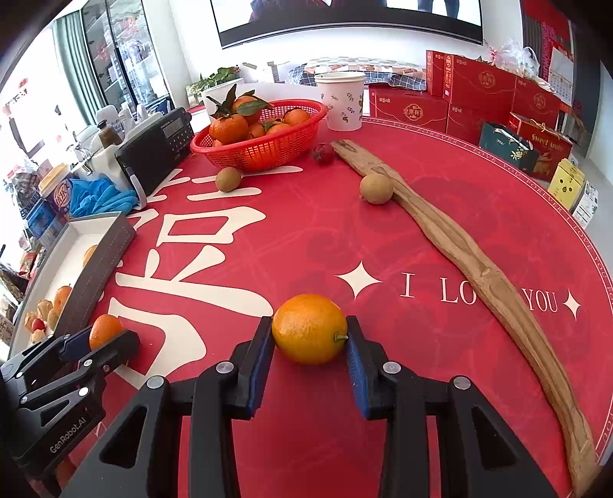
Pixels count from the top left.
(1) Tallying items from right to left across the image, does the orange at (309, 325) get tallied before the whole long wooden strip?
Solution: no
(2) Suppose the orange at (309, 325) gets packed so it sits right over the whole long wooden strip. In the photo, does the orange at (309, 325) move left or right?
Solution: right
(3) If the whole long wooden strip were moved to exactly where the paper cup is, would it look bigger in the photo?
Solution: no
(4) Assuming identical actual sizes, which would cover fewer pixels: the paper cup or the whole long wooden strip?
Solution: the paper cup
